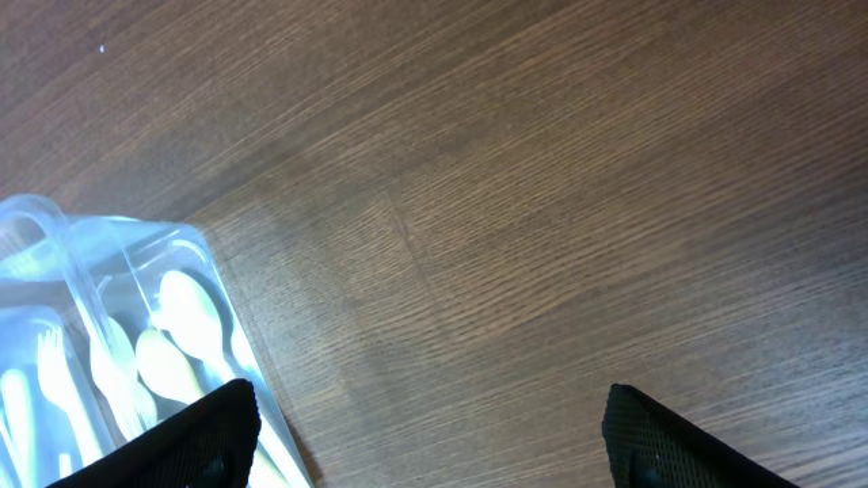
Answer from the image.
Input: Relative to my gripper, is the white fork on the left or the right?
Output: Left.
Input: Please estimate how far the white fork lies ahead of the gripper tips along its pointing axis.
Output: 169 mm.
